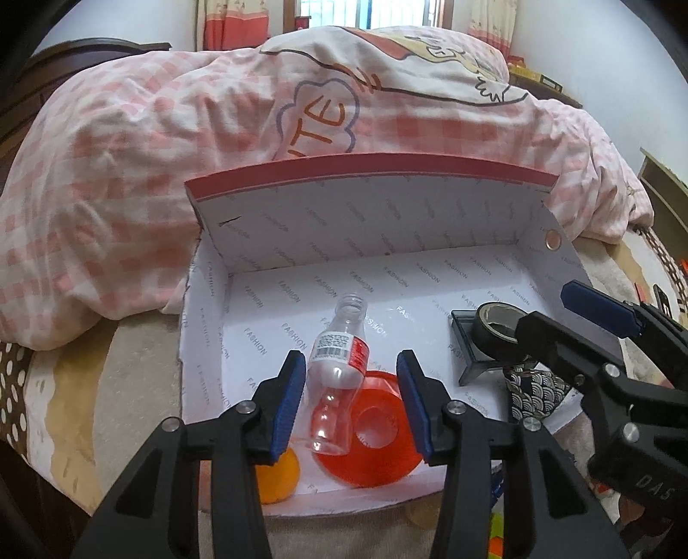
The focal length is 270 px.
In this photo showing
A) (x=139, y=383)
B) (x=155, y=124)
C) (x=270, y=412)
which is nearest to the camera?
(x=270, y=412)

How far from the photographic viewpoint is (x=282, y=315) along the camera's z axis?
178mm

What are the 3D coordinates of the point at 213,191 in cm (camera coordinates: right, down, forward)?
(-7.8, -5.5, 12.9)

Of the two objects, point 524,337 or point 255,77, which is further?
point 255,77

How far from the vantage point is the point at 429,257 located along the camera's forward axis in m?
0.213

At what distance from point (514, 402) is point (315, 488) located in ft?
0.434

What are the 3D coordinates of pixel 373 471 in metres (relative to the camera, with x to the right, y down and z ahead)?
(0.012, 0.099, 0.117)

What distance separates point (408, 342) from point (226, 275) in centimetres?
14.2

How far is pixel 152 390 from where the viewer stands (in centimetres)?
14.6

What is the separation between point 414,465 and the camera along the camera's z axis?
0.395 ft

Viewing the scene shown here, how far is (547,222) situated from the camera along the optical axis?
0.599 ft

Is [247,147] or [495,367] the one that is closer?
[495,367]

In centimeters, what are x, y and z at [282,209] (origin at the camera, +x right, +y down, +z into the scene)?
(-4.2, -4.9, 15.5)

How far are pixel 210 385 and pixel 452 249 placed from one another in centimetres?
21.3

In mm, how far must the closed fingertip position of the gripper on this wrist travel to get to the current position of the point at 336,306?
59

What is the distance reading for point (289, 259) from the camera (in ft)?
0.641

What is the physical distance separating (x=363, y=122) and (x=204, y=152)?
0.407ft

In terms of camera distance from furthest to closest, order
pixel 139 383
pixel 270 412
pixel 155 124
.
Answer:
pixel 139 383, pixel 155 124, pixel 270 412

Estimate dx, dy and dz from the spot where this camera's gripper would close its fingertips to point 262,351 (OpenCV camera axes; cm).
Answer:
(-5.7, 0.6, 3.2)

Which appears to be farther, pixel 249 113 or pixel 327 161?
pixel 249 113

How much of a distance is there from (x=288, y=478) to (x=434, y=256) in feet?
0.633

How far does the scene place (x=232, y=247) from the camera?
17.1 cm

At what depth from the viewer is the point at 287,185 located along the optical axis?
0.463 ft

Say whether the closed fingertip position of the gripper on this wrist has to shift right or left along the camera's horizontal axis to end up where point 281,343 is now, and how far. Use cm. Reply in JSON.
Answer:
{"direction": "left", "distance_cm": 4.4}

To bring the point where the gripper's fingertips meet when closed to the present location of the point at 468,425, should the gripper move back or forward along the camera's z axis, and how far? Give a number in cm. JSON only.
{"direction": "back", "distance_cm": 6.4}

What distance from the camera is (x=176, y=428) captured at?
0.201ft

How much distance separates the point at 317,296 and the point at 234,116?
153 mm
